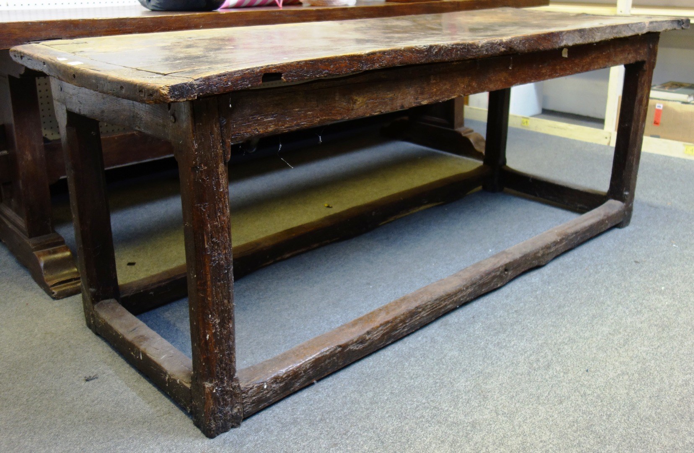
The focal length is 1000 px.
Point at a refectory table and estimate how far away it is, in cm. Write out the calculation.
Position in the image: (307, 96)
Edge pixels: (79, 227), (686, 23)
Size in the image = √((686 − 79)² + (227 − 23)²) = 640 px
Real size ≈ 190.0 cm
Depth = focal length × real size / size in the image = 1000 × 190.0 / 640 = 296.9 cm
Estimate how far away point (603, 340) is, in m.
3.20
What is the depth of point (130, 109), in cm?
269.9
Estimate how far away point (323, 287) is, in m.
3.59
